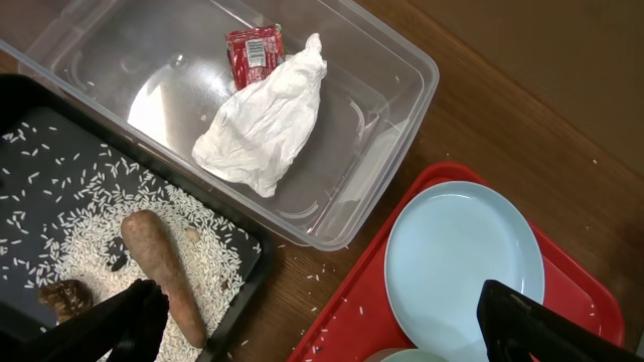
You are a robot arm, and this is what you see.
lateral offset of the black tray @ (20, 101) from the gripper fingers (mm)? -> Left 267 mm
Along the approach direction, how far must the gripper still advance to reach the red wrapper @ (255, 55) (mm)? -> 268 mm
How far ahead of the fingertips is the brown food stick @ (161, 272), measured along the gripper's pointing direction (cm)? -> 13.5 cm
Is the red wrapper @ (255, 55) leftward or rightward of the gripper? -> Left
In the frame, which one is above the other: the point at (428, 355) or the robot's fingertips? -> The robot's fingertips
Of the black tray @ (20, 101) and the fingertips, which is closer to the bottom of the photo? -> The fingertips
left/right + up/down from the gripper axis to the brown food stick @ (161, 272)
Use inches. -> Left 5.2 in, down 4.4 in
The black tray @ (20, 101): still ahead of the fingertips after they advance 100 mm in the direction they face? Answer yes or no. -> Yes
